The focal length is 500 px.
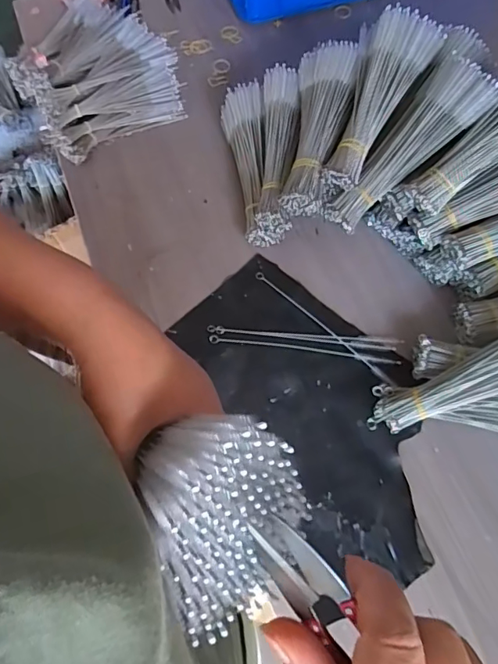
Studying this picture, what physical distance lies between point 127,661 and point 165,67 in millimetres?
780

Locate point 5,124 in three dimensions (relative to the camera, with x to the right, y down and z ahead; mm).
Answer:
(-568, -482, 1088)

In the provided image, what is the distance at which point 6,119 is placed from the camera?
1077 mm

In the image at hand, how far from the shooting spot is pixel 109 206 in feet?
2.386

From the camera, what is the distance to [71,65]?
2.486 feet

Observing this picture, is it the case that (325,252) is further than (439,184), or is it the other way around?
(325,252)

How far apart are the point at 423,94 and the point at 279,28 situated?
41.3 cm

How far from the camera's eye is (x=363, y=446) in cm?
59.4

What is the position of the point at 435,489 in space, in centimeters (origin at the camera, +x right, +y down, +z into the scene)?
(20.8, 17.2, 58.9)

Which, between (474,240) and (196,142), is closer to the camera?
(474,240)

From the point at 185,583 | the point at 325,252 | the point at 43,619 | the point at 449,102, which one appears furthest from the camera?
the point at 325,252

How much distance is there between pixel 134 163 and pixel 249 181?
0.204 m

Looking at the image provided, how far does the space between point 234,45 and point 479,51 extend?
17.25 inches

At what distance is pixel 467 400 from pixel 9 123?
1101 millimetres

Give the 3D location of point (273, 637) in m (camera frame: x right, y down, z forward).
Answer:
(0.009, 0.117, 0.209)

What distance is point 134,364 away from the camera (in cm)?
26.2

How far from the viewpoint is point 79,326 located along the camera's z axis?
0.863 feet

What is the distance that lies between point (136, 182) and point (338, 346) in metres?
0.391

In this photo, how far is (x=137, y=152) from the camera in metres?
0.769

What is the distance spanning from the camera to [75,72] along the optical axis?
758 mm

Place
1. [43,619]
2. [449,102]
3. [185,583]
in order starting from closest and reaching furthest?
[43,619], [185,583], [449,102]

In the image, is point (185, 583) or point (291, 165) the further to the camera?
point (291, 165)

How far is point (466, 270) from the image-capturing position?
62.7cm
